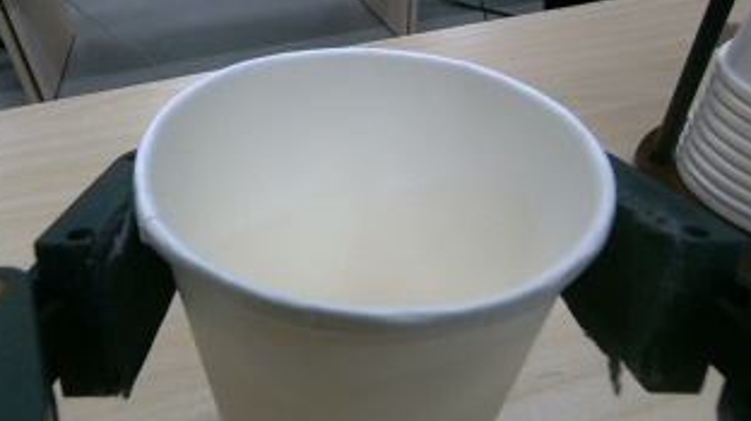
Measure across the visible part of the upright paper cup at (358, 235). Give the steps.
True size ≈ 5.7 cm
Opposite edges: (140, 235), (605, 235)
Apparent size = 605 - 140 = 465 px
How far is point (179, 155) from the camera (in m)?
0.083
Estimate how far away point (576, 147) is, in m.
0.077
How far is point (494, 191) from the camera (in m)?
0.091
